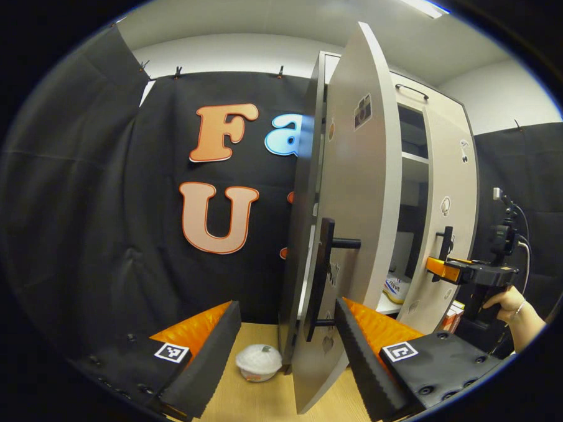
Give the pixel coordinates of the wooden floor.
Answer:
[261, 402]

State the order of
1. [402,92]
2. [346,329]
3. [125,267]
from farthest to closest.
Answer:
[125,267] > [402,92] > [346,329]

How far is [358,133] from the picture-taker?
7.67 inches

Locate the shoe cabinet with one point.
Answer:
(417,110)

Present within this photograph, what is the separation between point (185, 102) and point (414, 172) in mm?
950

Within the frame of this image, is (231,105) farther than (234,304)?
Yes

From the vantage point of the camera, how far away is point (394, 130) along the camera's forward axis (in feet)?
0.425

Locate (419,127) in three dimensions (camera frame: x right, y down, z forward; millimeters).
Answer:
(450, -313, 482)

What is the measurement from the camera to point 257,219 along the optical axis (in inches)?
29.26

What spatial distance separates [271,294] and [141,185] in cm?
74.7

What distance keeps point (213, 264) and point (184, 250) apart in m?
0.134

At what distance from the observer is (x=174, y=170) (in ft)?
2.289

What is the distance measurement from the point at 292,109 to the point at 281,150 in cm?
23.4

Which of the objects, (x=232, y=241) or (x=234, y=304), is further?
(x=232, y=241)

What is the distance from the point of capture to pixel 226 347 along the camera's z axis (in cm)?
9.6

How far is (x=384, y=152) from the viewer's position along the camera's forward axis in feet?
0.444

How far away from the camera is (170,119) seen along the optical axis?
26.55 inches

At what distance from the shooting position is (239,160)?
0.725 metres

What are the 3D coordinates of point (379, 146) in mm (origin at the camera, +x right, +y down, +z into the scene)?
(81, -61, 144)
